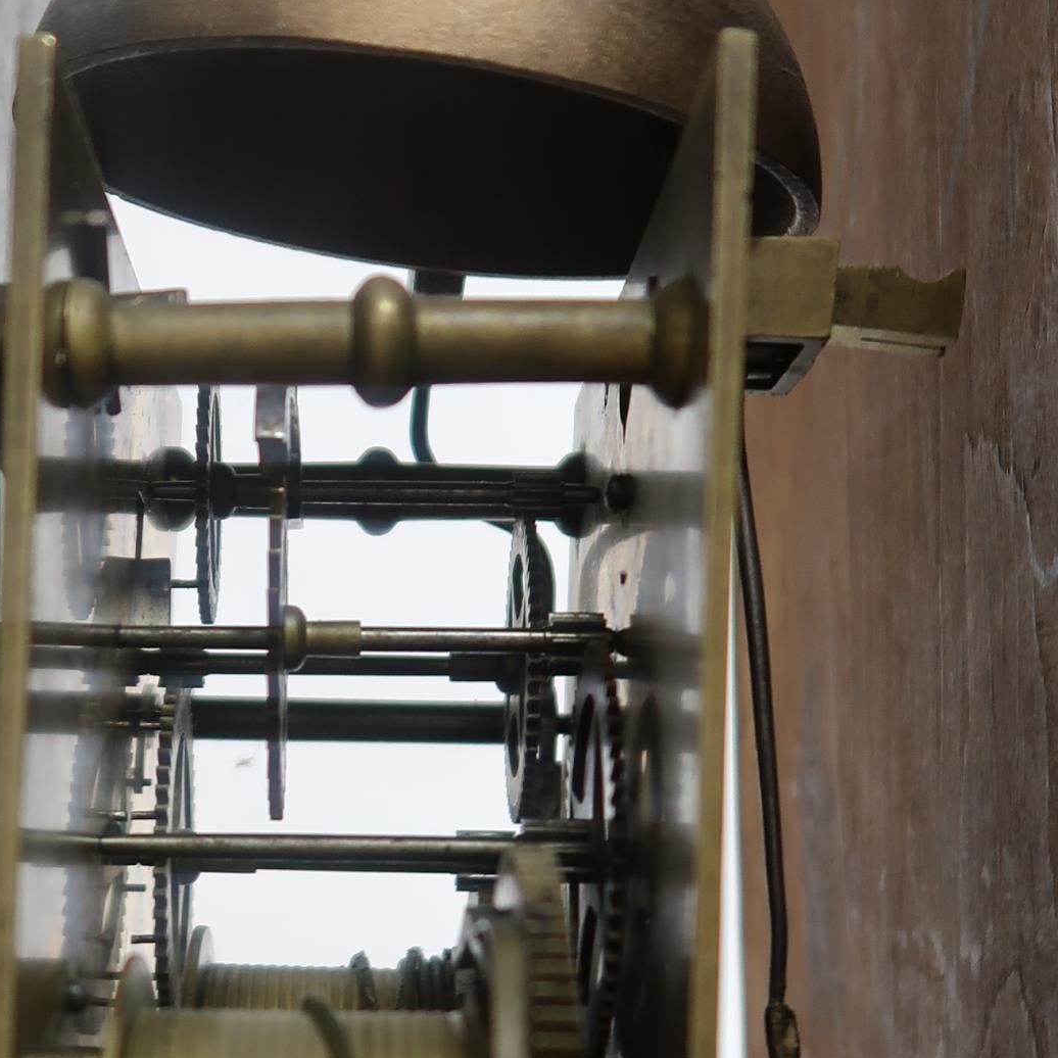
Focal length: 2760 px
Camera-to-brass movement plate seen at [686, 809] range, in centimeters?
27 cm
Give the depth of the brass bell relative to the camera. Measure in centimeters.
31 cm
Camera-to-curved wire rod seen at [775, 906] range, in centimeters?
33 cm
